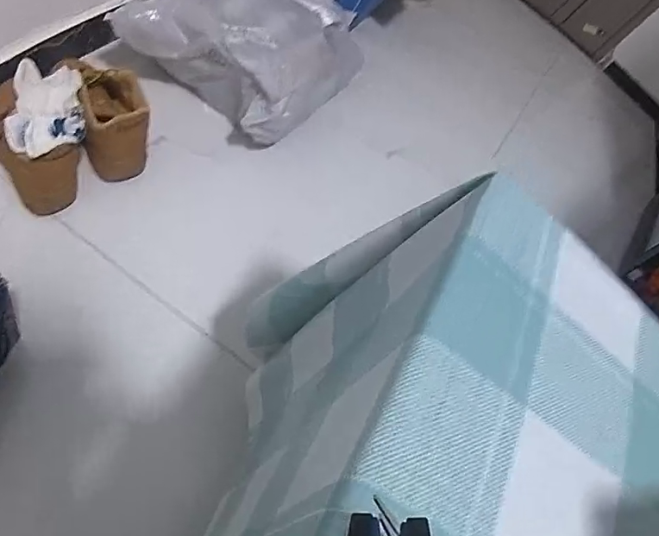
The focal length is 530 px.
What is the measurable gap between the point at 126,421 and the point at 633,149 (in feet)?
6.164

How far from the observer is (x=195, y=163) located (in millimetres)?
789

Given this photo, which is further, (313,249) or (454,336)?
(313,249)

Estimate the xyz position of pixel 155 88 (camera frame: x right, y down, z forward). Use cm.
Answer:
(-29.5, -32.0, 84.8)

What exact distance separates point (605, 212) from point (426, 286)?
1272mm

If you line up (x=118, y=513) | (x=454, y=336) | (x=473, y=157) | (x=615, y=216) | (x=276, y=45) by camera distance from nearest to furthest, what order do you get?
(x=454, y=336) < (x=118, y=513) < (x=276, y=45) < (x=473, y=157) < (x=615, y=216)

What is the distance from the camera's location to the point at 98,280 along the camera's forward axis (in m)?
0.628

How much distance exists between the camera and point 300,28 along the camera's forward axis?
88.2cm

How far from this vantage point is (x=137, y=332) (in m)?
0.612

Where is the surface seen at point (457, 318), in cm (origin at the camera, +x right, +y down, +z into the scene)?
(5.6, 2.2, 23.1)

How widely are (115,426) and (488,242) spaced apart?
0.458m

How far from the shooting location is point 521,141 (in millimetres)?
1288

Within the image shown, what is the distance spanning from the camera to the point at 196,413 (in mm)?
585

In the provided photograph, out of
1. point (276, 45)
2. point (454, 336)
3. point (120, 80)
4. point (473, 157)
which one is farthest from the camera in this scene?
point (473, 157)

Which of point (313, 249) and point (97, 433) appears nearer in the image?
point (97, 433)

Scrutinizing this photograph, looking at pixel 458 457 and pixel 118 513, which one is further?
pixel 118 513

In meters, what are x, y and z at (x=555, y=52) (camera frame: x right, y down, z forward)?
(0.854, -0.916, 1.885)

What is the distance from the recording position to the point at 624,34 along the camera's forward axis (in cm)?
198.6

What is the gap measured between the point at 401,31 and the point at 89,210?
3.273 feet

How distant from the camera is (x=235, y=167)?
81.6 cm

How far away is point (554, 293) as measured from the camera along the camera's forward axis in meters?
0.272

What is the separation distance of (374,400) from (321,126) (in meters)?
0.821

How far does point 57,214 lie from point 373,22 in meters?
0.978
